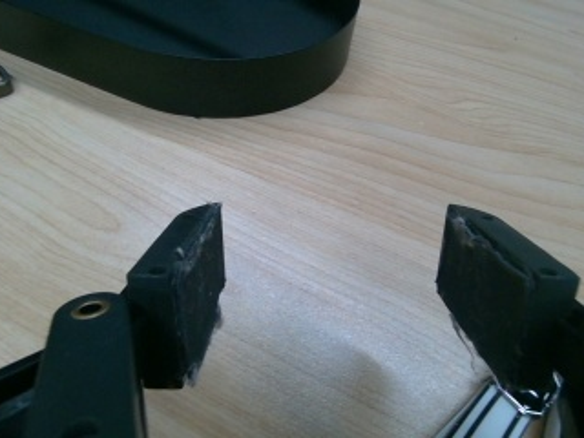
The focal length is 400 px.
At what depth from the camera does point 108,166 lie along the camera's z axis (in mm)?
163

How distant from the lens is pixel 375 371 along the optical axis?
121mm

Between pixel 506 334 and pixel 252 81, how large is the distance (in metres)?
0.142

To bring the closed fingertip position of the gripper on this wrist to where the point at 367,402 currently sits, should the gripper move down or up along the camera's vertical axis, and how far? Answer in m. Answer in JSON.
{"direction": "down", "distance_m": 0.047}

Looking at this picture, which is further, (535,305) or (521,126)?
(521,126)

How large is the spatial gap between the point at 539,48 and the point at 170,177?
25.4 cm

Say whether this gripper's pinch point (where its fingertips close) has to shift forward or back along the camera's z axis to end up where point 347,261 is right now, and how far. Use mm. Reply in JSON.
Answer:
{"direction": "forward", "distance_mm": 32}

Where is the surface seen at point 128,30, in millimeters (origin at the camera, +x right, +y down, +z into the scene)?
(-91, -105, 221)

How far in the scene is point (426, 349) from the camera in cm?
12.6

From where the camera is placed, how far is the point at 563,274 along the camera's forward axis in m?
0.066

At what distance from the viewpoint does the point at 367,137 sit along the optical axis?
7.39 inches

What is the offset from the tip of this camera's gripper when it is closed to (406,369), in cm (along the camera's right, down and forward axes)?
(2.4, 4.0, 1.0)

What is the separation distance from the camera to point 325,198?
162mm

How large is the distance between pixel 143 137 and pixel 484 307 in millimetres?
151

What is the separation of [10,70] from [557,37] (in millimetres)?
337

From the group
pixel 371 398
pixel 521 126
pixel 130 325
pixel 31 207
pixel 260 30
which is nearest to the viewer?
pixel 130 325

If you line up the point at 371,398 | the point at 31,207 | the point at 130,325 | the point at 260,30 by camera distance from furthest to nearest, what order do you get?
the point at 260,30 > the point at 31,207 > the point at 371,398 > the point at 130,325

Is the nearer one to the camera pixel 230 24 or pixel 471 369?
pixel 471 369

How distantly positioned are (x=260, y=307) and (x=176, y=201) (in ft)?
0.181

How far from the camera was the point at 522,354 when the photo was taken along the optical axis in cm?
6.8

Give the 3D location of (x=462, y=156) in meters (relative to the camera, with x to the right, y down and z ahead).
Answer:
(0.081, -0.030, 0.186)

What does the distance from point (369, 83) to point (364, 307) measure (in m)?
0.133

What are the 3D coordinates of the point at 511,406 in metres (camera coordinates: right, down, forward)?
(0.063, 0.053, 0.111)

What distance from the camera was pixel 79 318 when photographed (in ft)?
0.208

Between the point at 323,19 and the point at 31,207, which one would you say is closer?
the point at 31,207

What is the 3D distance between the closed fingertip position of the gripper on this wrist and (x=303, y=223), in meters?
0.042

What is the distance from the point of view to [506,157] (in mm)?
187
